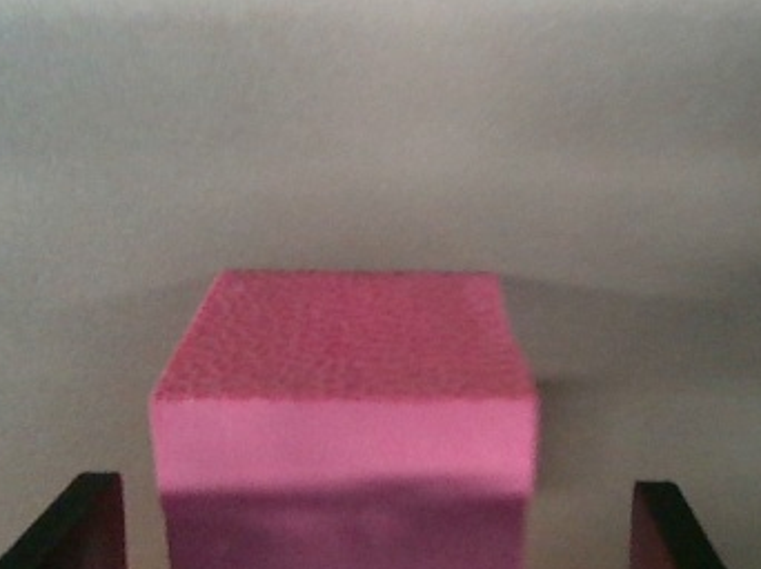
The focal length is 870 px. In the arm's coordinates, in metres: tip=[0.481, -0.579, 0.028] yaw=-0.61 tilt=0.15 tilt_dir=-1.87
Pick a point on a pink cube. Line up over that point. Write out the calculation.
Pink cube: at (350, 492)
Going straight down, the gripper lands at: (380, 526)
Error right in the image: about -0.004 m
Error up in the image: about 0.024 m
Image right, in the arm's axes = (cos(yaw), sin(yaw)) = (cos(-0.61), sin(-0.61)) = (0.820, -0.573)
Image up, in the arm's axes = (-sin(yaw), cos(yaw)) = (0.573, 0.820)
Move = error right * image right + error up * image up = -0.004 * (0.820, -0.573) + 0.024 * (0.573, 0.820) = (0.010, 0.022) m
Goal = tip + move = (0.481, -0.579) + (0.010, 0.022) = (0.491, -0.557) m
Distance to move = sqrt(0.010^2 + 0.022^2) = 0.024 m
Lined up before the move (within 0.02 m)? 0.024 >= 0.02, so no
